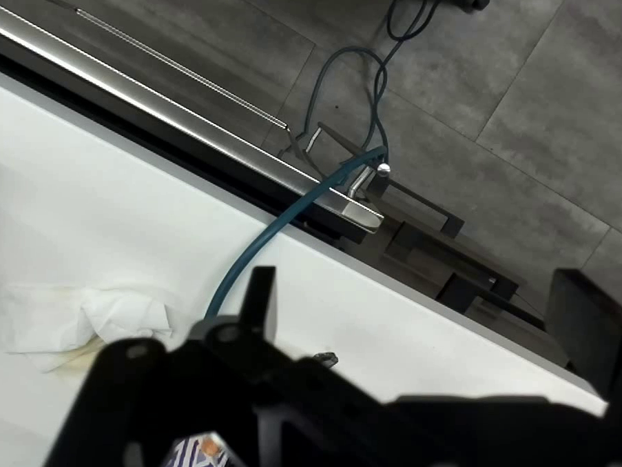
Depth reading at point column 94, row 130? Use a full sentence.
From the viewpoint of this photo, point column 94, row 130 is 0.36 m away.
What depth would a depth sensor at the camera report for the white countertop seen at column 64, row 189? Use a full sentence.
The distance from the camera to the white countertop seen at column 64, row 189 is 0.37 m.
What is the distance between the camera and point column 280, row 87? Use a full sentence.
The distance between the lens and point column 280, row 87 is 1.27 m.
Tell which is farther away: point column 586, row 33 or point column 61, row 98. Use a full sentence.
Of the two, point column 586, row 33 and point column 61, row 98, the farther is point column 586, row 33.
If you stretched a string from point column 607, row 179 straight to the white countertop seen at column 64, row 189, how long would it be? Use a full sentence.
The distance from point column 607, row 179 to the white countertop seen at column 64, row 189 is 1.41 m.
